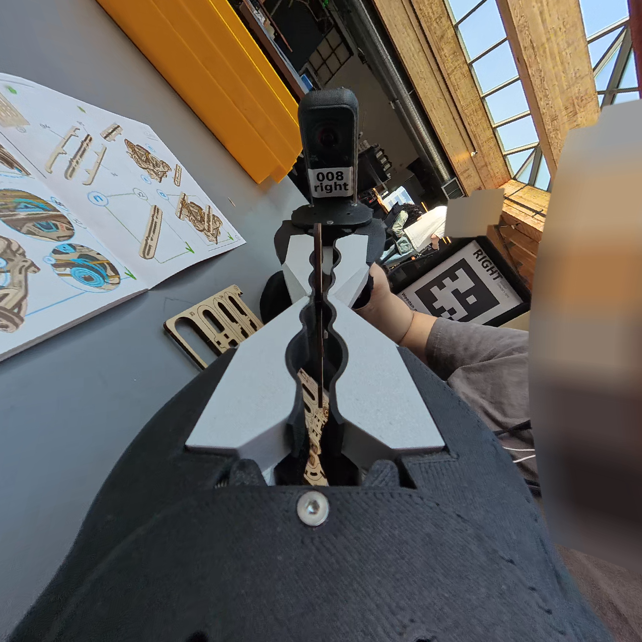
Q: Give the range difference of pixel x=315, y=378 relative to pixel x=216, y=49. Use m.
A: About -0.054 meters.
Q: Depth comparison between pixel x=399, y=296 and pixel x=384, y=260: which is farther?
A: Pixel x=384, y=260.
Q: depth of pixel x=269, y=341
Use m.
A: About 0.099 meters.
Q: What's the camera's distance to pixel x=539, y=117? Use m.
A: About 3.224 meters.
